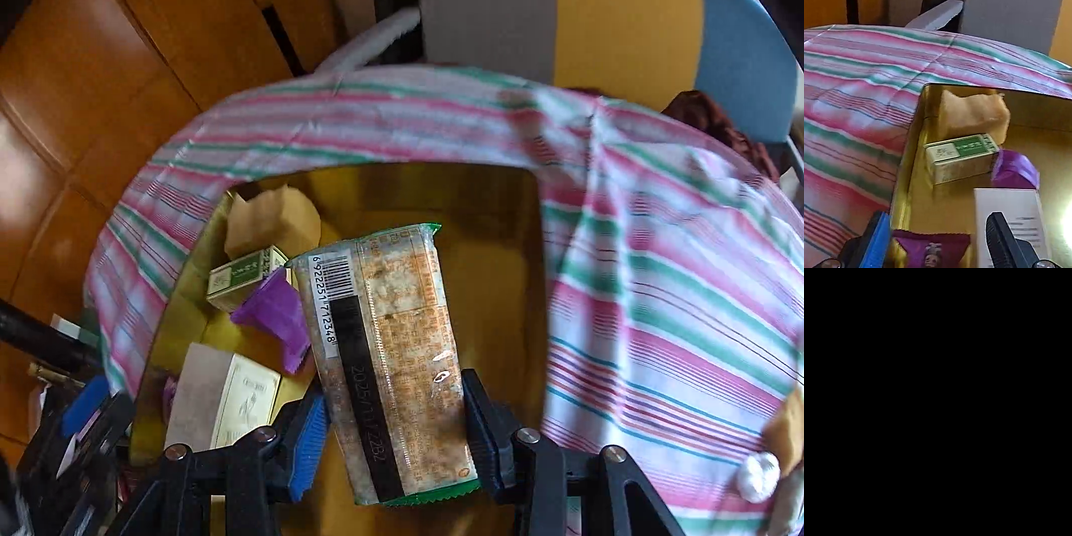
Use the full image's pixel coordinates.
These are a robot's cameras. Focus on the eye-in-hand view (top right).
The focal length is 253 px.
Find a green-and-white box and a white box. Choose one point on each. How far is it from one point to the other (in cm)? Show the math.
Green-and-white box: at (958, 158), depth ≈ 23.7 cm
White box: at (1026, 215), depth ≈ 16.5 cm
Difference across the image ≈ 5.7 cm
Depth difference = 23.7 - 16.5 = 7.2 cm
Straight-line distance = √(difference across the image² + depth difference²) = √(5.7² + 7.2²) = 9.2 cm
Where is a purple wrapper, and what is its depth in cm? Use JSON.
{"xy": [1014, 171], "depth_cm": 21.3}
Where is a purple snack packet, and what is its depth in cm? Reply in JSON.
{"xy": [928, 267], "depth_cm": 15.8}
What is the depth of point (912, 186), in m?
0.246
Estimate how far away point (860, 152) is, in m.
0.276
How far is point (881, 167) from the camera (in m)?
0.263
